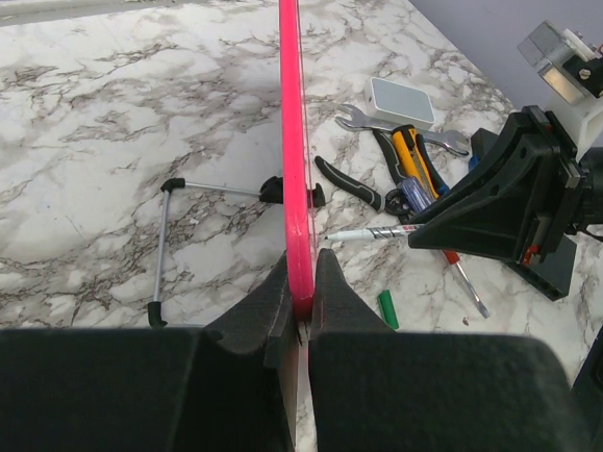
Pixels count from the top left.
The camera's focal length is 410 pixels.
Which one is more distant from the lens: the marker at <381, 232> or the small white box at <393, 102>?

The small white box

